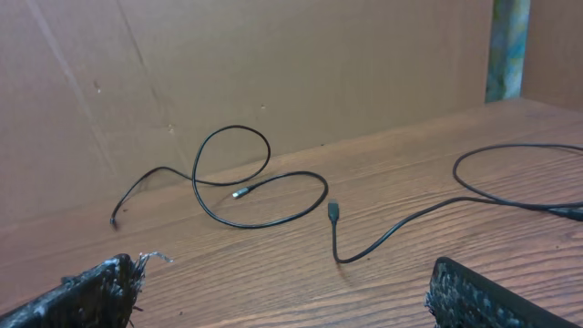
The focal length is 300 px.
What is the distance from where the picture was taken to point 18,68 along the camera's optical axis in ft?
1.729

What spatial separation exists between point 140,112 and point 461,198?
1.876 feet

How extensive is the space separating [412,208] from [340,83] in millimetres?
306

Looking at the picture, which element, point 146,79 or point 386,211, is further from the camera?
point 146,79

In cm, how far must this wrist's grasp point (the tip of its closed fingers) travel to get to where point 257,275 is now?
27.1

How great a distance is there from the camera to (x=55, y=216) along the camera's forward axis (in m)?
0.623

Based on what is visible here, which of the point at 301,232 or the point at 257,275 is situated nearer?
the point at 257,275

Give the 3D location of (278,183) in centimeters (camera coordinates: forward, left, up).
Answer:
(53.3, 1.9, -3.8)

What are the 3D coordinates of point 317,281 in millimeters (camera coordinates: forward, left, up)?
(319, -31, -128)

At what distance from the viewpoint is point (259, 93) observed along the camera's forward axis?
1.924 ft

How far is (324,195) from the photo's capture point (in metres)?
0.460

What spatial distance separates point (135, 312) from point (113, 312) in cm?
31.6

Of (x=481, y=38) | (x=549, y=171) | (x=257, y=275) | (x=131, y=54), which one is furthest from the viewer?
(x=481, y=38)

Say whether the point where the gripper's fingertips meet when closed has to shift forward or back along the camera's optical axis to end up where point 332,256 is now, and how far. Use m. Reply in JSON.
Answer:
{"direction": "forward", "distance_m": 0.252}

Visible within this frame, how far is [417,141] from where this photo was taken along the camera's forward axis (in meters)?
0.555

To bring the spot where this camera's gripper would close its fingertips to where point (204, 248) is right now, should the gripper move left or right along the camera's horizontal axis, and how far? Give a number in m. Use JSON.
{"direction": "left", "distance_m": 0.118}

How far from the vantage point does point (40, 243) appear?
1.745 feet

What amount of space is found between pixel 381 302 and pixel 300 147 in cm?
40.3

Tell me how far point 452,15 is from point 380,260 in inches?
19.84

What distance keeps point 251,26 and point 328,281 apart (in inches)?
17.68

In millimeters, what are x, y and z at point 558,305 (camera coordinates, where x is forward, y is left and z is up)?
(241, -222, -118)

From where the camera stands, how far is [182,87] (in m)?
0.568

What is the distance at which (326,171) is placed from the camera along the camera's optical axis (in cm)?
53.2

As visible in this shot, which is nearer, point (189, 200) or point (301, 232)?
point (301, 232)

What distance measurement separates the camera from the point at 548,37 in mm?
544

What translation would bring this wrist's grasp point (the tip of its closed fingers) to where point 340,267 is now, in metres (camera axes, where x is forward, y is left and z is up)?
(0.234, -0.057, -0.082)

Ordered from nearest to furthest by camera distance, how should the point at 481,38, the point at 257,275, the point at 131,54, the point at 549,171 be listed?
the point at 257,275, the point at 549,171, the point at 131,54, the point at 481,38
